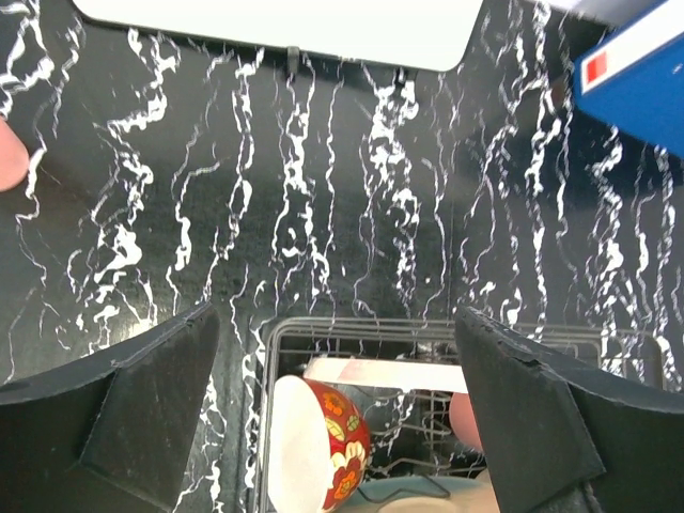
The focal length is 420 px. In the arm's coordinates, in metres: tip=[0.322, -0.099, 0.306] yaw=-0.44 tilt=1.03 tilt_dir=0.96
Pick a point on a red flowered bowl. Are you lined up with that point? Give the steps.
Red flowered bowl: pixel (319, 451)
Going straight down, the gripper lands at: (262, 318)
Error right in the picture ≈ 0.034 m
Error up in the picture ≈ -0.099 m
Picture right, in the arm's axes = (cos(yaw), sin(yaw)) = (cos(-0.44), sin(-0.44)) = (0.905, -0.426)
Picture up, in the arm's axes = (-sin(yaw), cos(yaw)) = (0.426, 0.905)
Move = error right * picture right + error up * picture up = 0.034 * (0.905, -0.426) + (-0.099) * (0.426, 0.905) = (-0.011, -0.104) m
Goal = tip + move = (0.322, -0.099) + (-0.011, -0.104) = (0.311, -0.203) m
Length of the move = sqrt((-0.011)^2 + (-0.104)^2) = 0.105 m
Lined up (within 0.02 m)? 0.105 >= 0.02, so no
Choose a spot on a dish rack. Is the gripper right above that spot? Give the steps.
Dish rack: pixel (414, 442)
Going straight down, the gripper lands at: (262, 318)
Error right in the picture ≈ 0.170 m
Error up in the picture ≈ -0.134 m
Picture right, in the arm's axes = (cos(yaw), sin(yaw)) = (cos(-0.44), sin(-0.44)) = (0.905, -0.426)
Picture up, in the arm's axes = (-sin(yaw), cos(yaw)) = (0.426, 0.905)
Move = error right * picture right + error up * picture up = 0.170 * (0.905, -0.426) + (-0.134) * (0.426, 0.905) = (0.097, -0.194) m
Goal = tip + move = (0.322, -0.099) + (0.097, -0.194) = (0.419, -0.293) m
Length of the move = sqrt(0.097^2 + (-0.194)^2) = 0.217 m
Lined up (within 0.02 m)? 0.217 >= 0.02, so no
